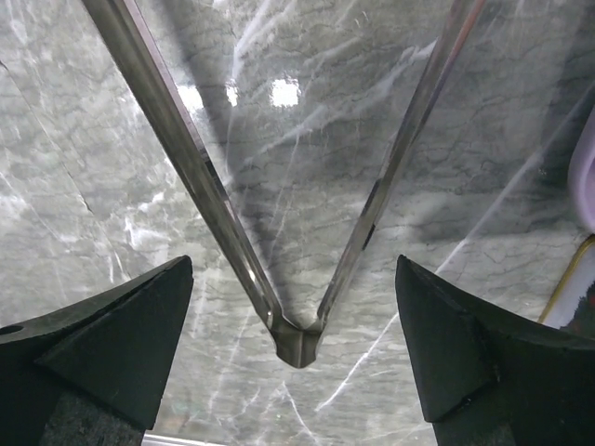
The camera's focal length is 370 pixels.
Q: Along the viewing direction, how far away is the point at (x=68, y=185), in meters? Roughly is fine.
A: Roughly 0.17 m.
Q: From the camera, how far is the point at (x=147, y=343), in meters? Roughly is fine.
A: Roughly 0.11 m.
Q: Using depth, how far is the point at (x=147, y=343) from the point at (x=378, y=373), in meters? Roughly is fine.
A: Roughly 0.17 m.
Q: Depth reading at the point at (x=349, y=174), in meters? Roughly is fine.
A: Roughly 0.14 m.
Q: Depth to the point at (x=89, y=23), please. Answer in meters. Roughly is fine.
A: Roughly 0.12 m.
